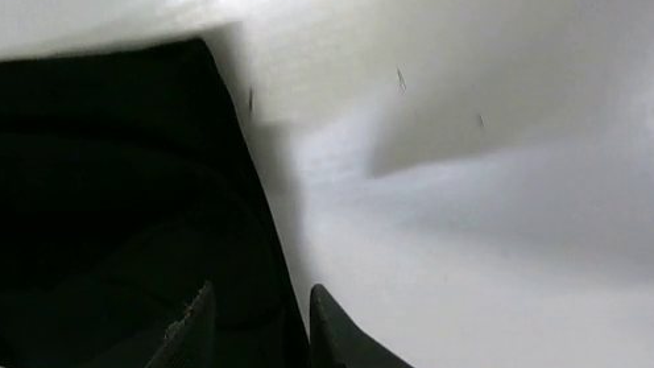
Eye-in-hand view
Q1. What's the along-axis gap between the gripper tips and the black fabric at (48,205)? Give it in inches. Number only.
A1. 2.6

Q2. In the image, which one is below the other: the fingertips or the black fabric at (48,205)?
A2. the fingertips

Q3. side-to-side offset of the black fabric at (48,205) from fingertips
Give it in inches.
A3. left: 3.7

